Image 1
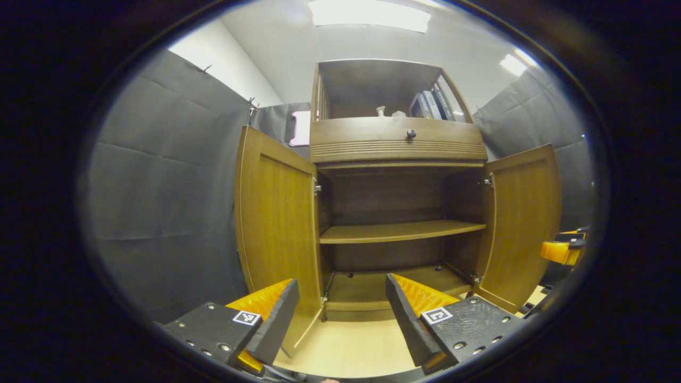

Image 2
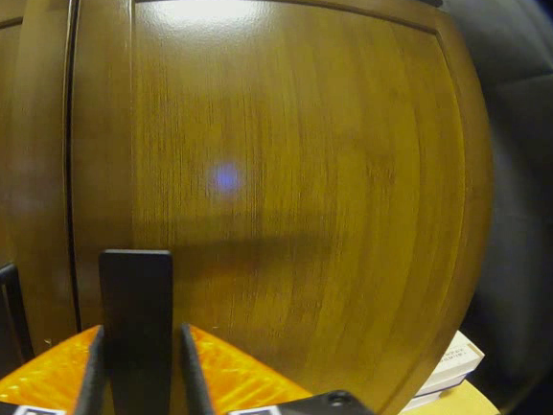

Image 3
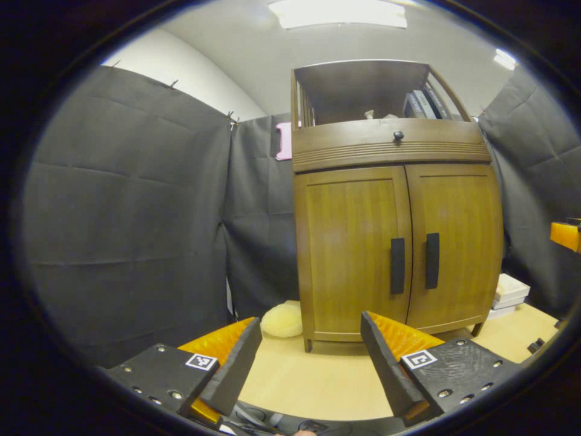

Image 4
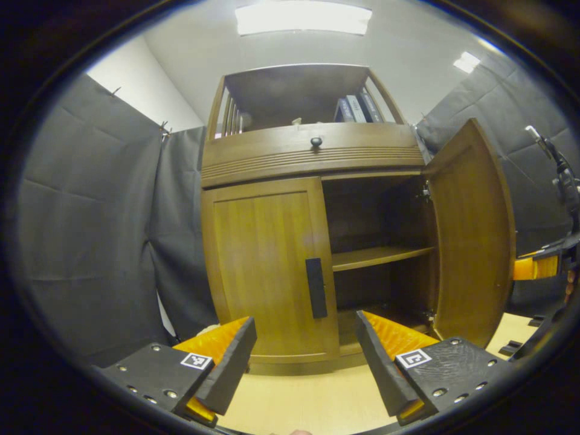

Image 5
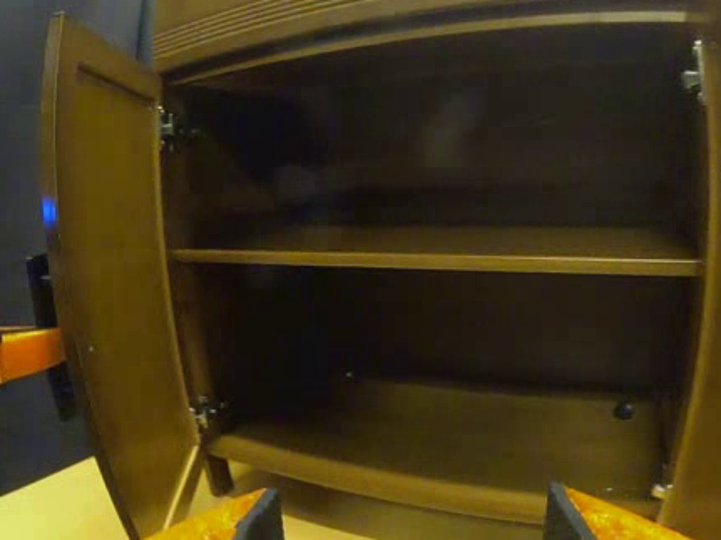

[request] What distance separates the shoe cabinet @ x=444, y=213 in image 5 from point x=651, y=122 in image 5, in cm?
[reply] 35.4
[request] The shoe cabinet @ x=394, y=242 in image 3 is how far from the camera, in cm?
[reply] 38.0
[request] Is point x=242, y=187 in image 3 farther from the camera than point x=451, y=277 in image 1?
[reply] yes
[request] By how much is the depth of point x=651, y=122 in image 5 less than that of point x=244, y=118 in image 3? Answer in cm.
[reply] 76.4
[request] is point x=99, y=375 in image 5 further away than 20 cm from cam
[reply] yes
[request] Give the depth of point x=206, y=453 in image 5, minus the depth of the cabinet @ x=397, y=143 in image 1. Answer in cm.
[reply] 22.8
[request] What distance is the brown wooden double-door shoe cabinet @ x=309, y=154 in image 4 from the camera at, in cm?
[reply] 42.8
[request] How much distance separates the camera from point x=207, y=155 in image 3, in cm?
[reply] 109.3
